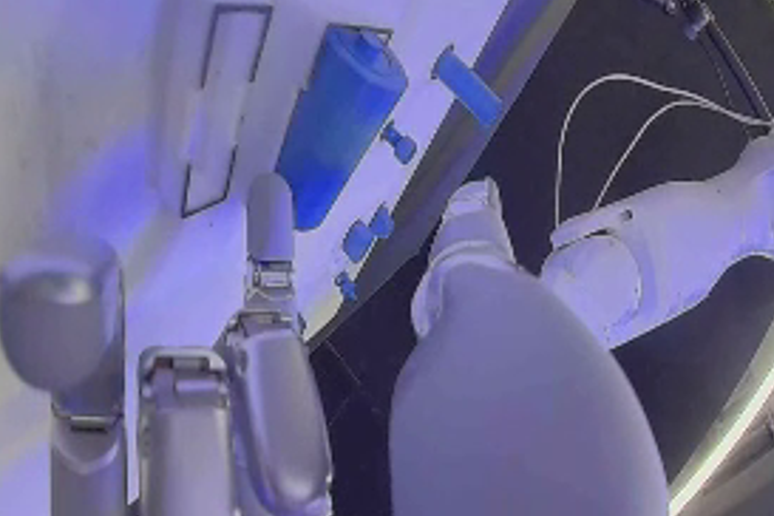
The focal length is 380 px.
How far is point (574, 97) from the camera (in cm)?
58.1
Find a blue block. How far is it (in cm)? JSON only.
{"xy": [338, 123], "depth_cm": 11.4}
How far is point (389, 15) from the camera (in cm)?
14.4
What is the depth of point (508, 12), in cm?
26.7
